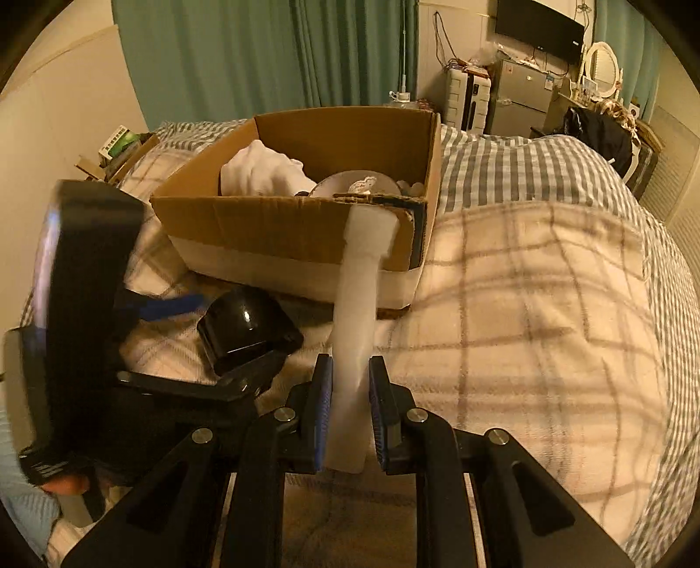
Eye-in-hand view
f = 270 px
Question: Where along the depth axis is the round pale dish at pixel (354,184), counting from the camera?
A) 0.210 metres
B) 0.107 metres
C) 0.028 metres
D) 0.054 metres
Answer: A

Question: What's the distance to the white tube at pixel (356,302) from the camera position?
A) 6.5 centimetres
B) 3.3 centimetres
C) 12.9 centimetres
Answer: C

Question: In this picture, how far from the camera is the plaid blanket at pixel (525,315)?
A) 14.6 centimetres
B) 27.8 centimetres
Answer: A

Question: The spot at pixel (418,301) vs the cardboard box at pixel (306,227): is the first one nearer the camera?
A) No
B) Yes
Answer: A

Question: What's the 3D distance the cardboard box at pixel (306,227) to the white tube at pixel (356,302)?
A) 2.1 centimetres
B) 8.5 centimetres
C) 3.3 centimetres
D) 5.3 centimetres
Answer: D

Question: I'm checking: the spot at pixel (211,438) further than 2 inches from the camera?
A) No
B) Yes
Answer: B

